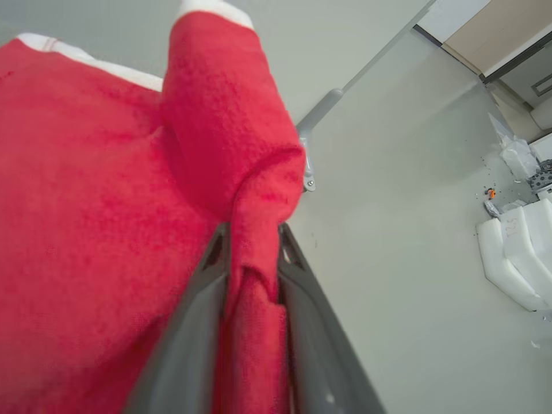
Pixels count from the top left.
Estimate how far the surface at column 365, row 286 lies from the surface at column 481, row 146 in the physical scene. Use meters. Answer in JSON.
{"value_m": 1.93}
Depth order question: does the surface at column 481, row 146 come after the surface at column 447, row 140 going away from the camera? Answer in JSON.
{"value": true}
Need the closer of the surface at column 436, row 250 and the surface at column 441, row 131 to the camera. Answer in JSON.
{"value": "surface at column 436, row 250"}
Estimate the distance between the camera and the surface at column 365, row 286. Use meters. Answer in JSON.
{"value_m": 0.95}
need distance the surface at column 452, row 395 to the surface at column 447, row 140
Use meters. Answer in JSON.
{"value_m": 1.50}
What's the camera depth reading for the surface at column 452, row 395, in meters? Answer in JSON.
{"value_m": 0.95}
